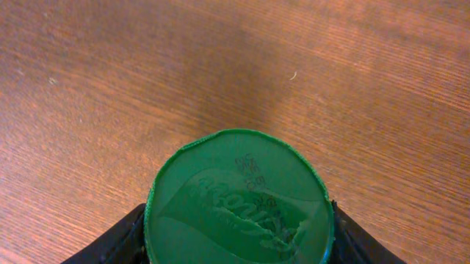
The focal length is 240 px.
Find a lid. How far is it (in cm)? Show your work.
Location: (239, 210)
Edges: (149, 196), (327, 195)
Apparent span = √((327 − 149)² + (196 − 195)²) = 178 px
True span ≈ 5.7 cm
Depth = focal length × true span ÷ apparent span = 240 × 5.7 ÷ 178 = 7.7 cm
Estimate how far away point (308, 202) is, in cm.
7.5
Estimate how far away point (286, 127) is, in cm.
20.0
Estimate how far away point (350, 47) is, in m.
0.210
